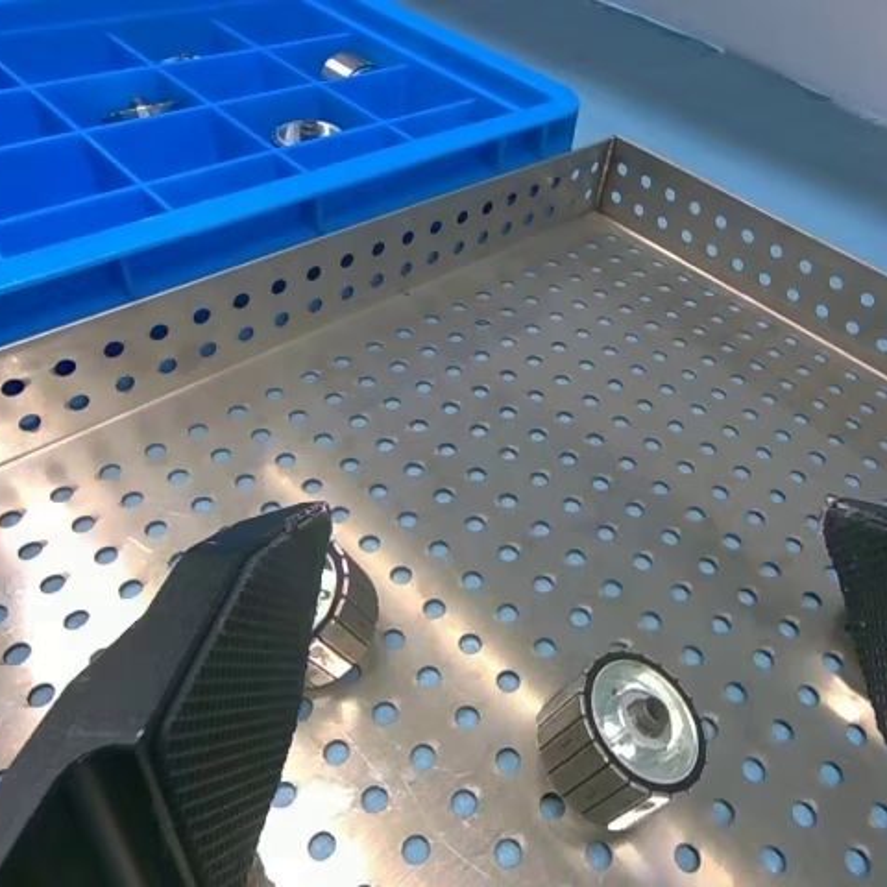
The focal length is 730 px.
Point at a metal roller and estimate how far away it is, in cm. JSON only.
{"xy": [621, 747], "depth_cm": 17.4}
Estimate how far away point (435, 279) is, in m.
0.36
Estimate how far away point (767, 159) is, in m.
0.52
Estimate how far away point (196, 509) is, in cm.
24.9
